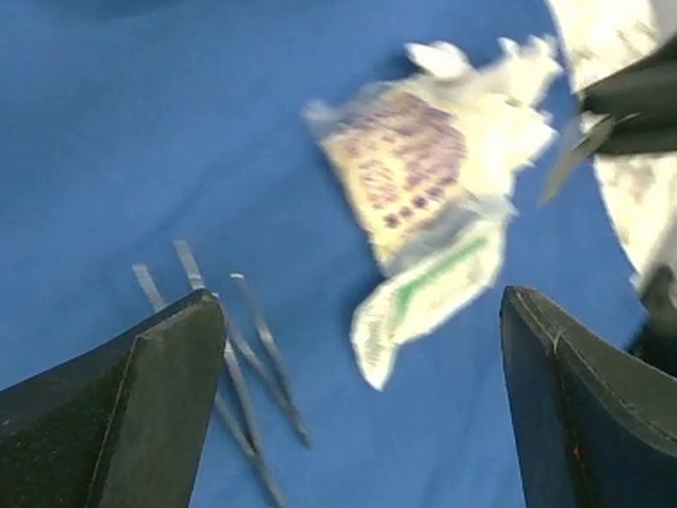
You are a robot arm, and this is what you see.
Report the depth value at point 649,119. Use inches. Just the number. 7.3
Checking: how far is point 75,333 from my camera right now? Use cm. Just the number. 27.7
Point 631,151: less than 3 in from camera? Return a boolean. false
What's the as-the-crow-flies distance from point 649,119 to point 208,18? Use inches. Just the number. 8.4
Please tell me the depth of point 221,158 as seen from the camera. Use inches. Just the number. 12.7
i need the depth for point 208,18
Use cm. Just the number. 32.2
